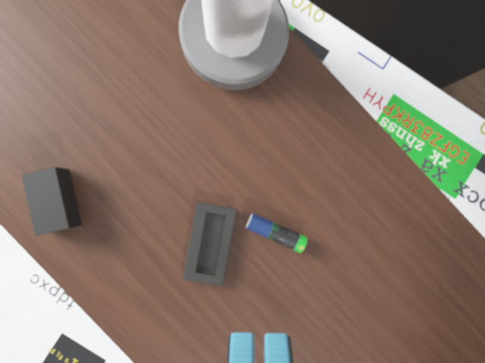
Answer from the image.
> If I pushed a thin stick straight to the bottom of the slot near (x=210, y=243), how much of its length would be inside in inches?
0.2 inches
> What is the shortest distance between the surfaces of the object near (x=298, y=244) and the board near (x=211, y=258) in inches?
0.4 inches
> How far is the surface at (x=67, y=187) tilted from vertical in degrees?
0 deg
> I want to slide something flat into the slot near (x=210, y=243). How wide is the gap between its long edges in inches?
0.7 inches
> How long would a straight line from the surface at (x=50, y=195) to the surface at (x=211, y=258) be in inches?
5.3 inches
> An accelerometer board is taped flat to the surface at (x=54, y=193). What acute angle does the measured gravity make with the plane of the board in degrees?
90 deg
